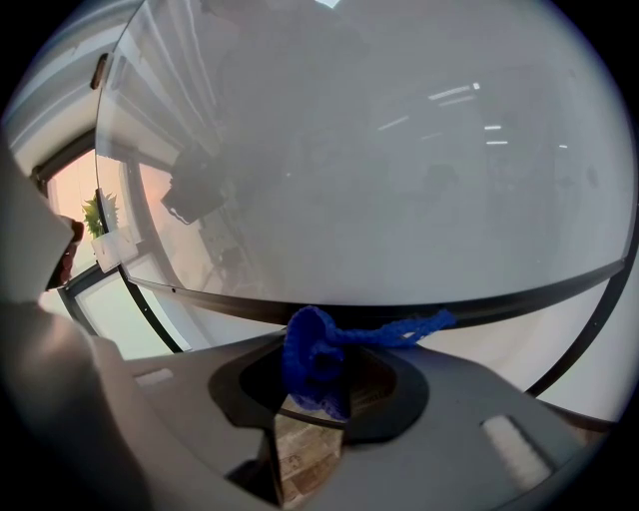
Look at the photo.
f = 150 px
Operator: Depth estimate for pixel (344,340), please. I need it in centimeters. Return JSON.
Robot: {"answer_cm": 8.1}
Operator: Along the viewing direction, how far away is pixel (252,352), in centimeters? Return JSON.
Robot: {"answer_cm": 6.3}
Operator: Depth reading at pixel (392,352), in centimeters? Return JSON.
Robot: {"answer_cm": 6.5}
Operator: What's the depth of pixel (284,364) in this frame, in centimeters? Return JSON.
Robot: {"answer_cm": 7.4}
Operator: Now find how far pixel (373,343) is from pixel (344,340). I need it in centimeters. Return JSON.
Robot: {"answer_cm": 1.7}
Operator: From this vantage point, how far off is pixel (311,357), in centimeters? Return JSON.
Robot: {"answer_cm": 8.1}
